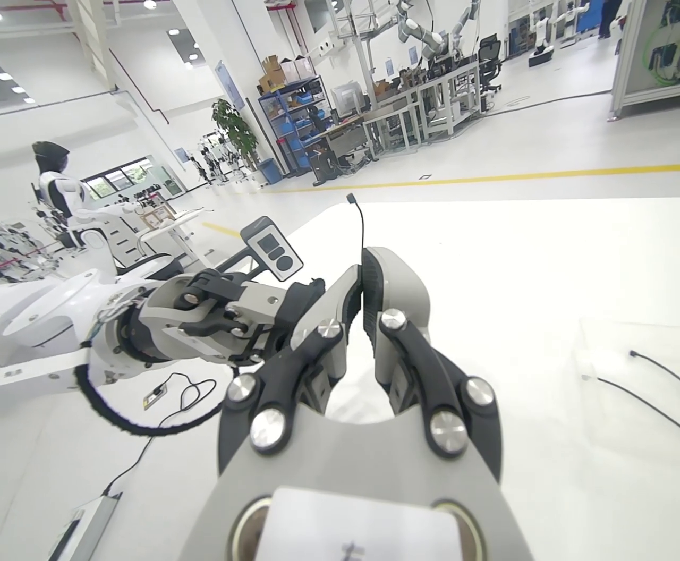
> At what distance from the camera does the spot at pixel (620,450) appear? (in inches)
From the lens, the spot at pixel (620,450) is about 7.1 in away.
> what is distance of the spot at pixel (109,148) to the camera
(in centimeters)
The spot at pixel (109,148) has a depth from the camera of 487.9 cm.
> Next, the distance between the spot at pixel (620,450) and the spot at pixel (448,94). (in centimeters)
From the spot at pixel (620,450) to the spot at pixel (448,94) it is 417.3 cm.
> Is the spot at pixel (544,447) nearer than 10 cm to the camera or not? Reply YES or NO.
NO
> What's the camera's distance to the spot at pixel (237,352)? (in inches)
From where the picture was taken, the spot at pixel (237,352) is about 6.1 in away.
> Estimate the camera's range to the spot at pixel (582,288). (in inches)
Seen from the camera, the spot at pixel (582,288) lies at a depth of 11.6 in.
